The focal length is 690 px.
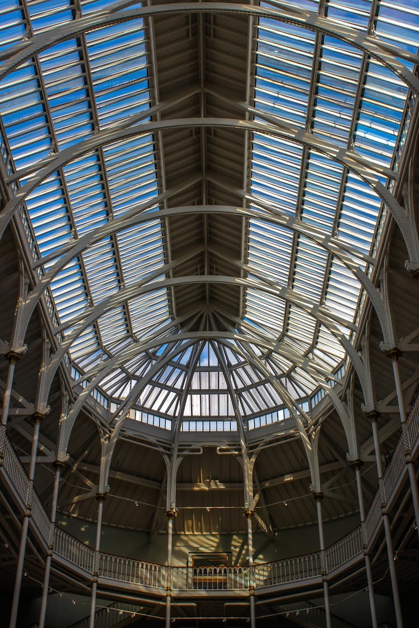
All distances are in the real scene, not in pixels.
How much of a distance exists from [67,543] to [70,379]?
287 inches

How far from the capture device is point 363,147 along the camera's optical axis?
2381 cm

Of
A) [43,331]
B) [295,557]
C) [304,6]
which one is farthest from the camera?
[295,557]

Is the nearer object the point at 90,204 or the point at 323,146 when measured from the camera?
the point at 323,146

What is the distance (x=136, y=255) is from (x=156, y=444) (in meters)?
12.3

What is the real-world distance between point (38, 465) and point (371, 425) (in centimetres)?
1630

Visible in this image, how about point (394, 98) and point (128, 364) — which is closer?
point (394, 98)

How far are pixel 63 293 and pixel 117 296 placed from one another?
2373 millimetres

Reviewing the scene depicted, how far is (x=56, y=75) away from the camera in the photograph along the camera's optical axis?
22125 mm

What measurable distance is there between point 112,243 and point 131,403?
9.72 m

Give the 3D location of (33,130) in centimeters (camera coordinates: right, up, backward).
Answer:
(-585, 611, -2297)

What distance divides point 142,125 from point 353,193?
8184 mm

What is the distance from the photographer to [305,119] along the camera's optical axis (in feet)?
81.9

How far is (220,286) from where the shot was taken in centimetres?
3666

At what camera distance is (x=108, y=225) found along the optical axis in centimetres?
2717

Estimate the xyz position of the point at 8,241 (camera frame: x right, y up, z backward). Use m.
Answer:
(-6.65, 2.39, -22.89)

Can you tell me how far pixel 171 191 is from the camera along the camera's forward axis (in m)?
28.6

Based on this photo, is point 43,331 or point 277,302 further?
point 277,302

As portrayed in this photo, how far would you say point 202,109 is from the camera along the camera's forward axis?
26.2 metres

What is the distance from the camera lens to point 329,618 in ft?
96.4

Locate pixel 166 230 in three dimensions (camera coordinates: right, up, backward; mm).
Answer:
(-1934, 3768, -31297)

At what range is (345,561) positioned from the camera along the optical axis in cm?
2975

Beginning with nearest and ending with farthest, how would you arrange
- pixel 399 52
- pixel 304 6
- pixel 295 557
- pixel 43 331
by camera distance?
pixel 399 52
pixel 304 6
pixel 43 331
pixel 295 557
